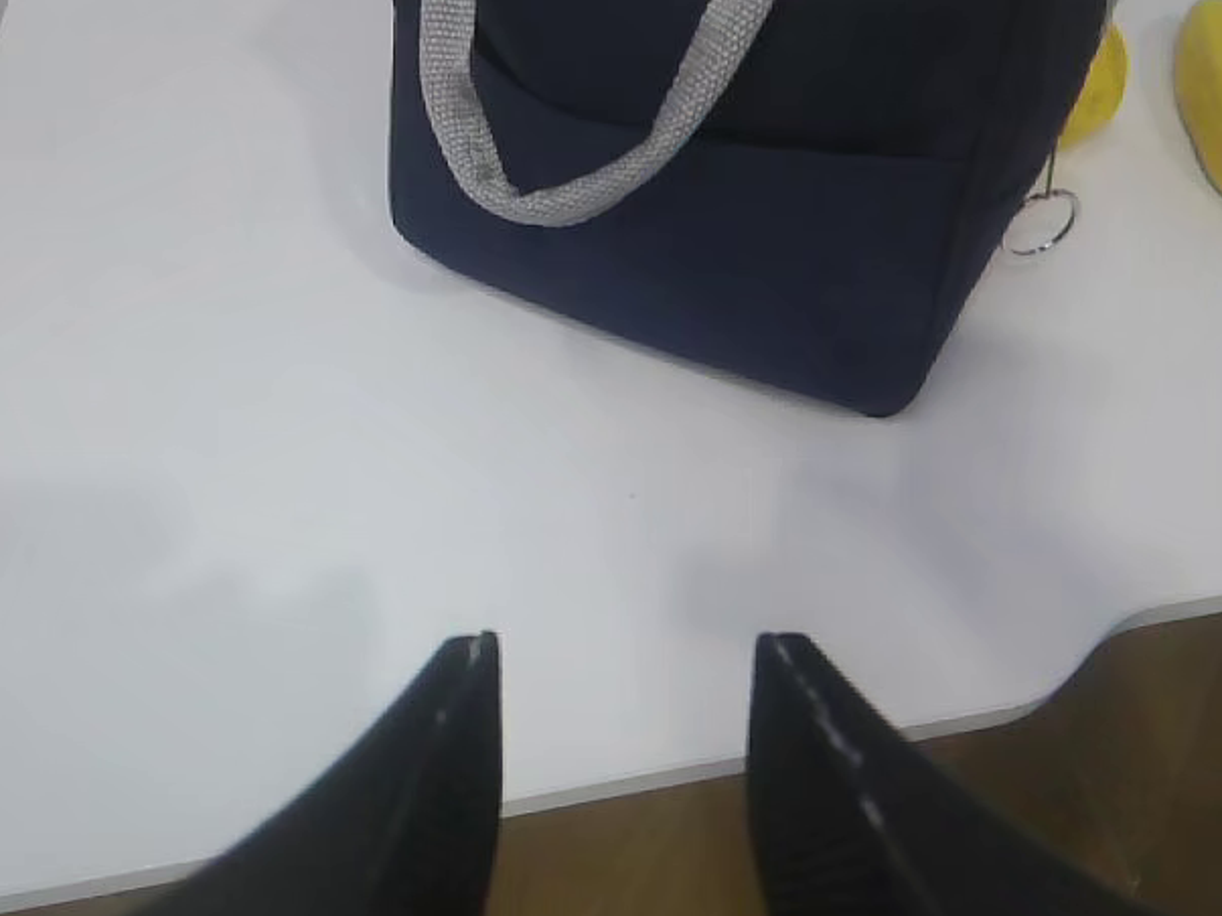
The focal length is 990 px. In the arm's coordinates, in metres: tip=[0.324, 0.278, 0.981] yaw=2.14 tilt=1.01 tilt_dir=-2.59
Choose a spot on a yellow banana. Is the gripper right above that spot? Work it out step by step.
Yellow banana: pixel (1218, 39)
Where the gripper would land: below the picture
Gap right in the picture ~ 0.256 m
Gap up in the picture ~ 0.350 m
Picture right, in the arm's axes = (cos(yaw), sin(yaw)) = (cos(2.14), sin(2.14)) = (-0.539, 0.842)
Picture up, in the arm's axes = (-sin(yaw), cos(yaw)) = (-0.842, -0.539)
Move = gap right * picture right + gap up * picture up = 0.256 * (-0.539, 0.842) + 0.350 * (-0.842, -0.539) = (-0.433, 0.027) m
New position = tip + move = (0.324, 0.278) + (-0.433, 0.027) = (-0.109, 0.305) m
Length of the move = sqrt((-0.433)**2 + 0.027**2) = 0.434 m
Lined up (within 0.02 m)? 0.434 >= 0.02, so no
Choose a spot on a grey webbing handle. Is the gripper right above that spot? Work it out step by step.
Grey webbing handle: pixel (471, 171)
Where the gripper would land: below the picture
Gap right in the picture ~ -0.042 m
Gap up in the picture ~ 0.189 m
Picture right, in the arm's axes = (cos(yaw), sin(yaw)) = (cos(2.14), sin(2.14)) = (-0.539, 0.842)
Picture up, in the arm's axes = (-sin(yaw), cos(yaw)) = (-0.842, -0.539)
Move = gap right * picture right + gap up * picture up = -0.042 * (-0.539, 0.842) + 0.189 * (-0.842, -0.539) = (-0.137, -0.137) m
New position = tip + move = (0.324, 0.278) + (-0.137, -0.137) = (0.187, 0.141) m
Length of the move = sqrt((-0.137)**2 + (-0.137)**2) = 0.194 m
Lined up (within 0.02 m)? 0.194 >= 0.02, so no
